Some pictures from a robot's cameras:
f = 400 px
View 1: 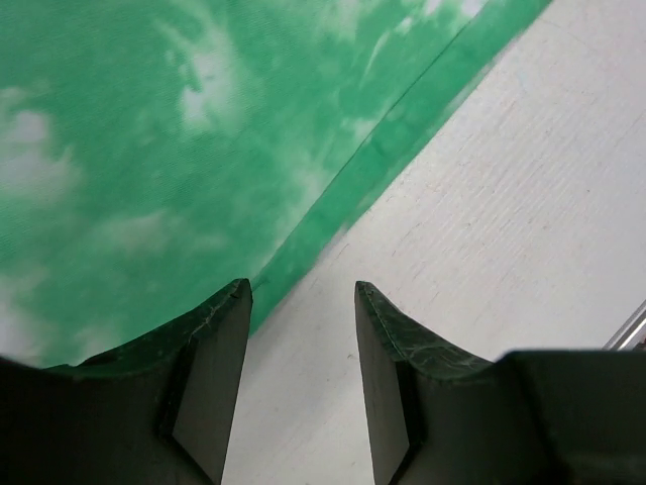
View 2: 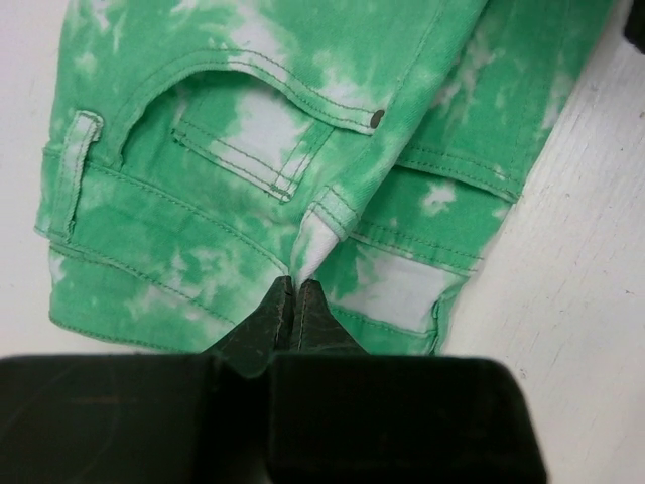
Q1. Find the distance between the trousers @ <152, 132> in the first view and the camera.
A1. Approximately 14.9 centimeters.

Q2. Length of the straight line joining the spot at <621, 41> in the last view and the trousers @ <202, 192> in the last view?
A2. approx 20.4 centimeters

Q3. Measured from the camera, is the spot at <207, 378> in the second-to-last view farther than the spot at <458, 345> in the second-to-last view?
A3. No

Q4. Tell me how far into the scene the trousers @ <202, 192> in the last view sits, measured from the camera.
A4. Roughly 18.7 centimeters from the viewpoint.

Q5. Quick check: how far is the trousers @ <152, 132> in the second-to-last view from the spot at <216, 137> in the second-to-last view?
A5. Just about 2.4 centimeters.

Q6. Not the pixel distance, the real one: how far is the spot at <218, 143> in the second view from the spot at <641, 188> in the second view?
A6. About 20.0 centimeters.

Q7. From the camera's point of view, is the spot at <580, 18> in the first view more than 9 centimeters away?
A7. Yes

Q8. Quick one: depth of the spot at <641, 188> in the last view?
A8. Close to 18.6 centimeters.

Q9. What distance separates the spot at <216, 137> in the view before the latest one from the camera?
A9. That's 15.1 centimeters.

